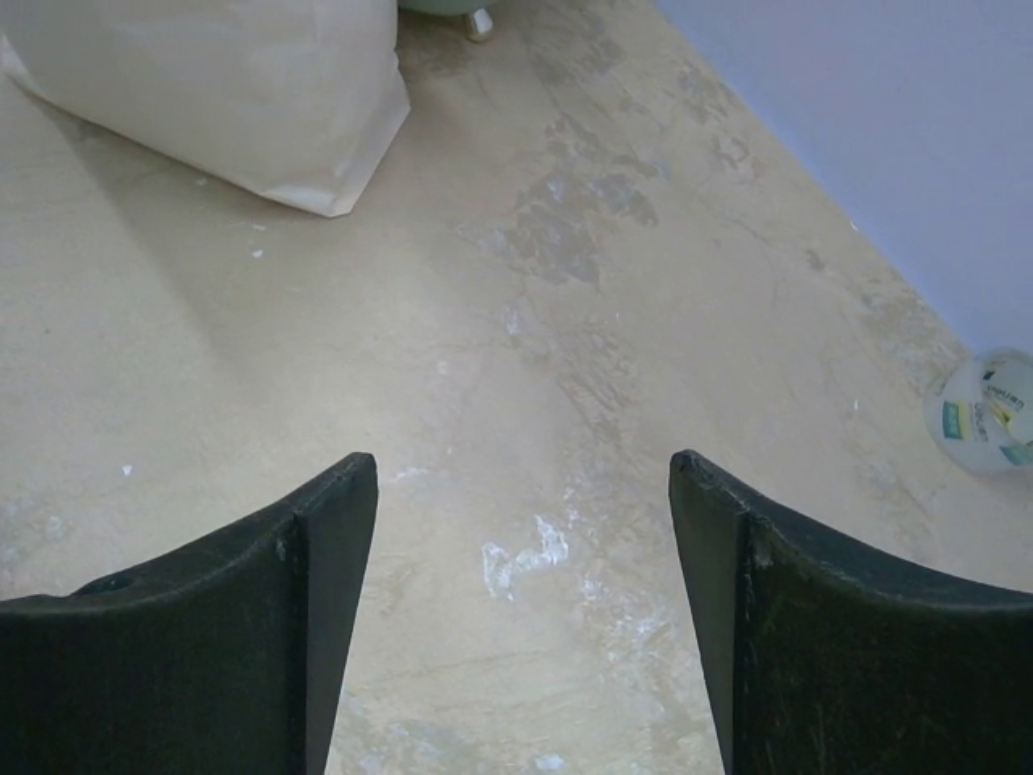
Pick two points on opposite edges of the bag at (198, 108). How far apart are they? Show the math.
Physical size ~ 23.5 cm
Edge pixels: (60, 108), (407, 108)
Size in the image = 407 - 60 = 347 px
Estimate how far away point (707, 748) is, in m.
0.382
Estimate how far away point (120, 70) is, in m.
0.350
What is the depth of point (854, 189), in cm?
58.1
